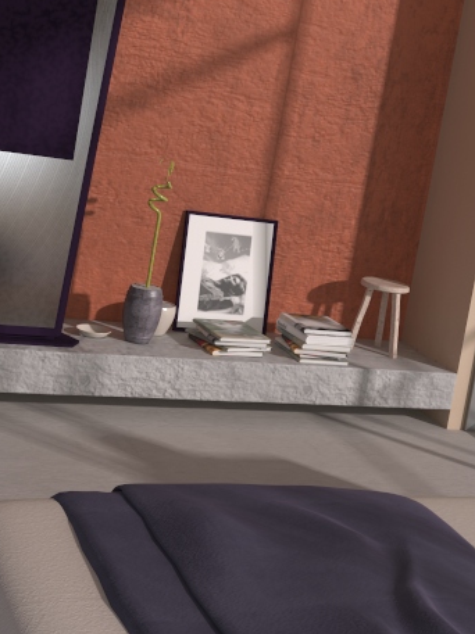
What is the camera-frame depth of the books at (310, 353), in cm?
569.7
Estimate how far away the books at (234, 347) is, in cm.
552.8
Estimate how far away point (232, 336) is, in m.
5.503
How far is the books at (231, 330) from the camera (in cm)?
551.9
